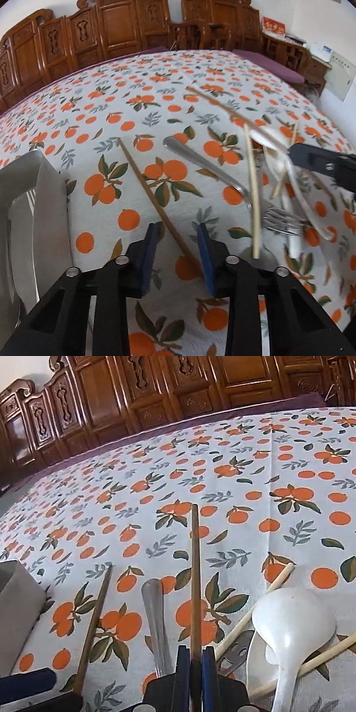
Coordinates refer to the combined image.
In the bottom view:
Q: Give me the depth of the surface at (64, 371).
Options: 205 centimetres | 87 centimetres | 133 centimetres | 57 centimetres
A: 133 centimetres
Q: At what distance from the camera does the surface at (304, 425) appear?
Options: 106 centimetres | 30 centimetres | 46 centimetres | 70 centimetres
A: 46 centimetres
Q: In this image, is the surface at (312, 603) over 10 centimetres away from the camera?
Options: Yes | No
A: Yes
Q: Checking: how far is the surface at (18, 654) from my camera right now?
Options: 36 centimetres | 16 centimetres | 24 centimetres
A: 24 centimetres
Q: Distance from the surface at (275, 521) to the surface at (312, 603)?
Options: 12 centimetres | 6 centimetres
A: 12 centimetres
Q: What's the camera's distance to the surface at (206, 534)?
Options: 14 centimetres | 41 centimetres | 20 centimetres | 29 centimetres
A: 29 centimetres
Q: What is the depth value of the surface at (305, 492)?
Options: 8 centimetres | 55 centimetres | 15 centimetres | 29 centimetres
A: 29 centimetres
